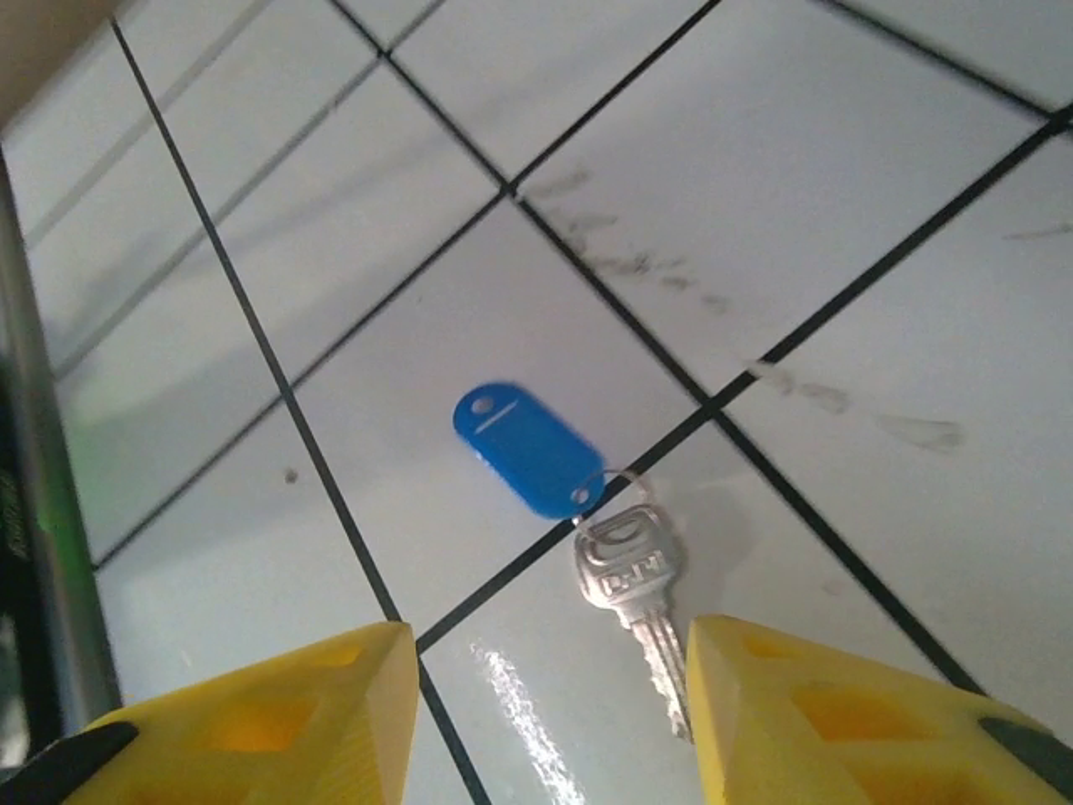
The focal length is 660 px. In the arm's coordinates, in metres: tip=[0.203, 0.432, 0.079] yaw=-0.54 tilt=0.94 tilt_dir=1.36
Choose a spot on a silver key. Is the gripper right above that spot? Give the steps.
Silver key: pixel (632, 591)
Going straight down, the gripper lands at: (663, 667)
Offset right in the image: about -0.005 m
Offset up in the image: about 0.017 m
Image right, in the arm's axes = (cos(yaw), sin(yaw)) = (cos(-0.54), sin(-0.54)) = (0.858, -0.514)
Image up, in the arm's axes = (-sin(yaw), cos(yaw)) = (0.514, 0.858)
Move = offset right * image right + offset up * image up = -0.005 * (0.858, -0.514) + 0.017 * (0.514, 0.858) = (0.004, 0.017) m
Goal = tip + move = (0.203, 0.432) + (0.004, 0.017) = (0.207, 0.449) m
Distance to move = sqrt(0.004^2 + 0.017^2) = 0.017 m
Lined up (within 0.02 m)? 0.017 < 0.02, so yes
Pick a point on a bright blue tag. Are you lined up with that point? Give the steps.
Bright blue tag: pixel (528, 450)
Going straight down, the gripper lands at: (663, 667)
Offset right in the image: about -0.029 m
Offset up in the image: about 0.054 m
Image right, in the arm's axes = (cos(yaw), sin(yaw)) = (cos(-0.54), sin(-0.54)) = (0.858, -0.514)
Image up, in the arm's axes = (-sin(yaw), cos(yaw)) = (0.514, 0.858)
Move = offset right * image right + offset up * image up = -0.029 * (0.858, -0.514) + 0.054 * (0.514, 0.858) = (0.003, 0.061) m
Goal = tip + move = (0.203, 0.432) + (0.003, 0.061) = (0.206, 0.493) m
Distance to move = sqrt(0.003^2 + 0.061^2) = 0.061 m
Lined up (within 0.02 m)? 0.061 >= 0.02, so no
